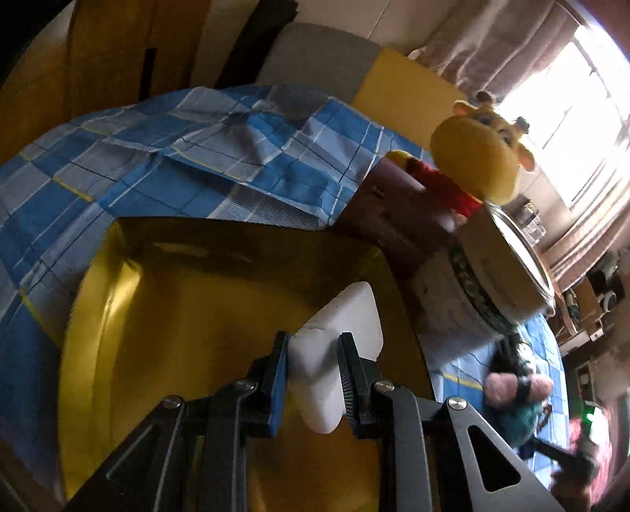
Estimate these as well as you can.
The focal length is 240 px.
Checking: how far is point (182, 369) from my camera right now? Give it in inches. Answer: about 6.4 inches
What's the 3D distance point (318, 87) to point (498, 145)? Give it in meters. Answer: about 0.754 meters
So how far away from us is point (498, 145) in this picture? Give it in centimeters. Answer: about 15.4 centimeters
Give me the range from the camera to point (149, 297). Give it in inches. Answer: about 7.2 inches
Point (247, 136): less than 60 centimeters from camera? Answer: yes
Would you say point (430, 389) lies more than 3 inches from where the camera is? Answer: yes
